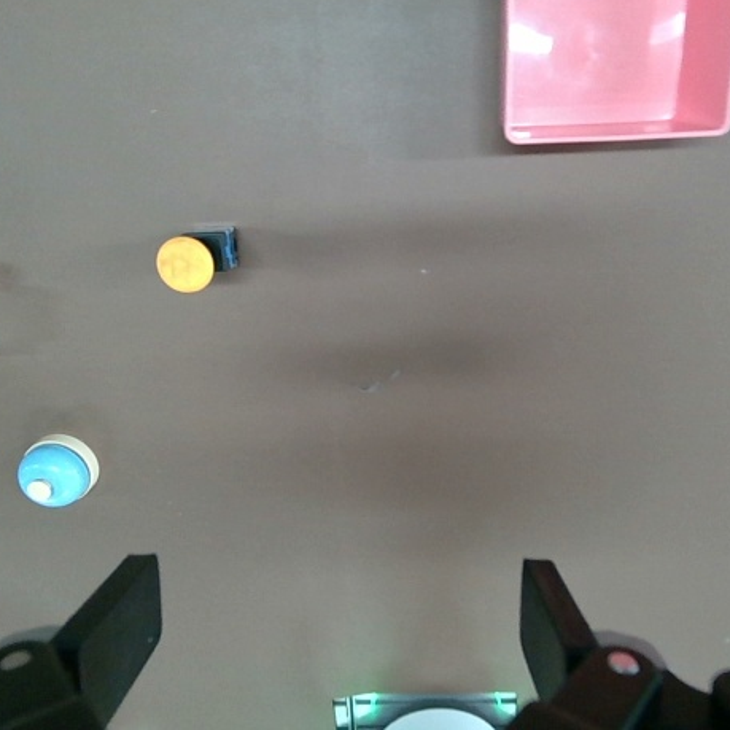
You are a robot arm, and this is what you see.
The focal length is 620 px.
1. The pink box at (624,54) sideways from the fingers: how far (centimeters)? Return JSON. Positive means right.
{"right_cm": 18.4}
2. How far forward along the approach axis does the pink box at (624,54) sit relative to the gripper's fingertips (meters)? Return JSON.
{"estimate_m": 0.304}
